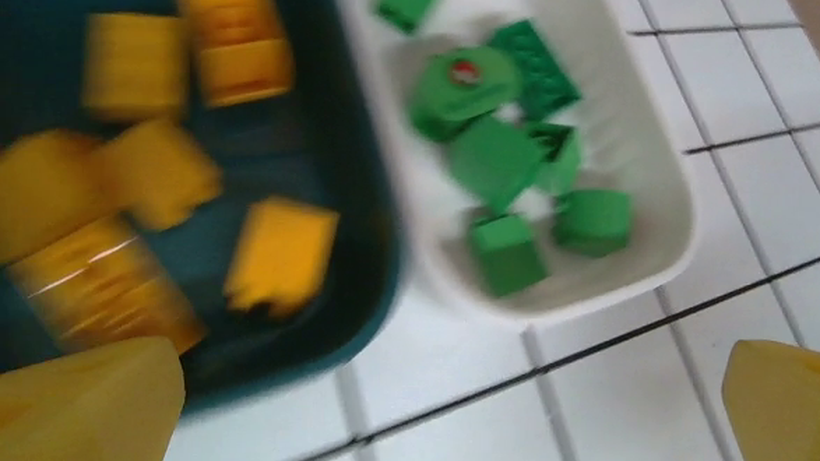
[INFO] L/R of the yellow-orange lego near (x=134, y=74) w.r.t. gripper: Left
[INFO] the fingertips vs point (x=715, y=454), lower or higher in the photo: Higher
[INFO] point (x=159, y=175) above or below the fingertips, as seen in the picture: Above
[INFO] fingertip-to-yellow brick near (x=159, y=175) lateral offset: Left 5 in
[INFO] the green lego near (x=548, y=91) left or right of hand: Right
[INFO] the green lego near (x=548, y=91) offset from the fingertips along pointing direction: 10 in
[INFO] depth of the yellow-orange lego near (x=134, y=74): 10 in
